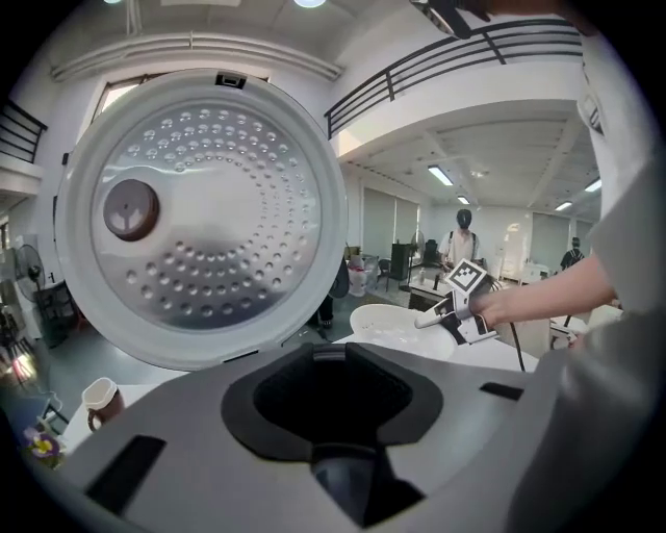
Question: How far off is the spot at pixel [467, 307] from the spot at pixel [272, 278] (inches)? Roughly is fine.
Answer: 13 in

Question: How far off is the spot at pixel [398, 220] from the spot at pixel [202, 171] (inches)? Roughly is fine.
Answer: 208 in

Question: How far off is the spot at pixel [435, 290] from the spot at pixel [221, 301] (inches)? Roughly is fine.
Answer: 74 in

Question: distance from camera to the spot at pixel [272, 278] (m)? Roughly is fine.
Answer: 0.15 m

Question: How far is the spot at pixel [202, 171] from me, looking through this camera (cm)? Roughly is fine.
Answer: 10 cm

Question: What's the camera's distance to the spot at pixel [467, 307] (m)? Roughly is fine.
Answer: 0.24 m

